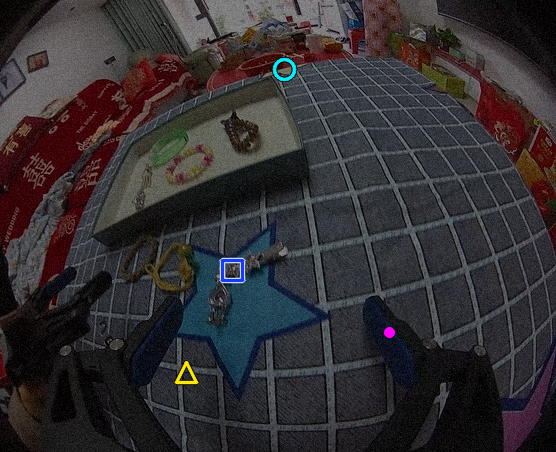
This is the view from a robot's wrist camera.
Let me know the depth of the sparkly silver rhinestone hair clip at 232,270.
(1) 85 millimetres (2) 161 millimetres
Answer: (2) 161 millimetres
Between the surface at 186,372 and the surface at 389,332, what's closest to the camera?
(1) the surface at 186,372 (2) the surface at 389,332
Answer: (2) the surface at 389,332
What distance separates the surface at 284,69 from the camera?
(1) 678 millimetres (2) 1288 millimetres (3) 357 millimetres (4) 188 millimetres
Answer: (3) 357 millimetres
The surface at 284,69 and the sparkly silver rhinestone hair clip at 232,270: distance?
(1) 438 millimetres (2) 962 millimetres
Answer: (1) 438 millimetres
